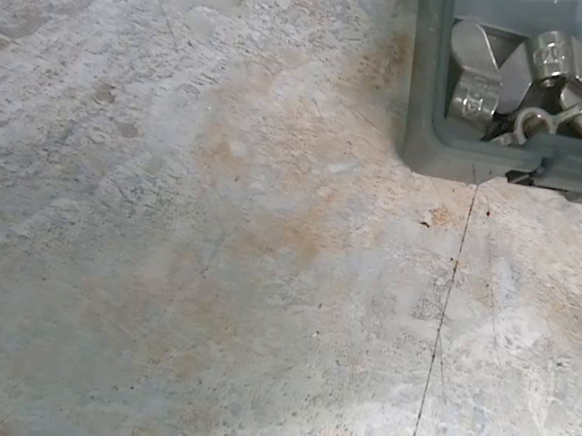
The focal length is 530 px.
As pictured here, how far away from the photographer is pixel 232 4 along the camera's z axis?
0.20 meters

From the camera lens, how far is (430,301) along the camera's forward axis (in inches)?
7.55

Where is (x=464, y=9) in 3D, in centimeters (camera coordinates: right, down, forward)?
(6.6, -7.4, 19.3)

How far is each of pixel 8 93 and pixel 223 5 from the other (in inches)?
2.85

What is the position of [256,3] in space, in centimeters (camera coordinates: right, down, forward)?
(-1.0, -7.3, 20.4)

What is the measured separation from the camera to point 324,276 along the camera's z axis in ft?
0.63

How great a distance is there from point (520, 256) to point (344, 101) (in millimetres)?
89

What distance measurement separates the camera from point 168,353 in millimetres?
186

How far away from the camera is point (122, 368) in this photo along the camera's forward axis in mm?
184

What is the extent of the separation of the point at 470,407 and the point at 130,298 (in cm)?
12.2

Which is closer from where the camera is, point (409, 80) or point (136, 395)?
point (136, 395)

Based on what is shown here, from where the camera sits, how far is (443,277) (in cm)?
19.3

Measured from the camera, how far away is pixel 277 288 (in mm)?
190

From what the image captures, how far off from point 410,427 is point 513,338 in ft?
0.17

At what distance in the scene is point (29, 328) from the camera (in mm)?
185

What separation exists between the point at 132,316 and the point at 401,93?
119mm

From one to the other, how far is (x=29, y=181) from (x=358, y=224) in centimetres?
10.4

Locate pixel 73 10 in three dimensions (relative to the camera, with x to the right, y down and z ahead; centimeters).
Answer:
(-6.7, -6.4, 20.0)

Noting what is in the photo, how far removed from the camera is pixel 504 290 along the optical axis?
194mm
